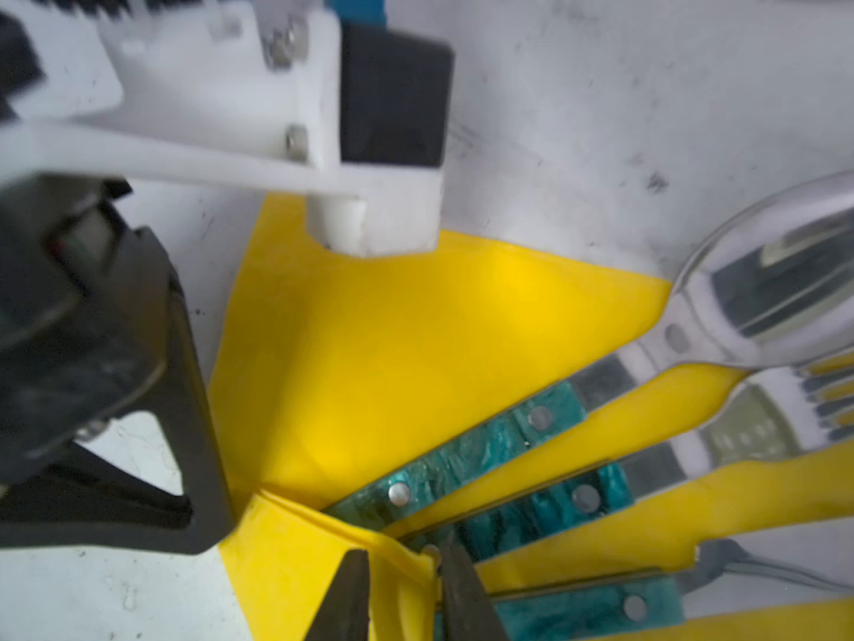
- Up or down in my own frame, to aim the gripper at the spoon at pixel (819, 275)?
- Up.
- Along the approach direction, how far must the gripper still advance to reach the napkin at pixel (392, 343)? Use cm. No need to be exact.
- About 5 cm.
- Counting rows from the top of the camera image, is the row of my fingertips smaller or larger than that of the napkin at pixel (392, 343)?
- Larger.
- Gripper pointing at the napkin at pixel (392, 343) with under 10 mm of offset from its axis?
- Nope.
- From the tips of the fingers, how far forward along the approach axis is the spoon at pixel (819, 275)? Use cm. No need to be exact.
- About 3 cm.
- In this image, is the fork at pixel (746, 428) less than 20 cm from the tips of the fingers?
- Yep.
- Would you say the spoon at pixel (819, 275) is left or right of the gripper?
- Right.
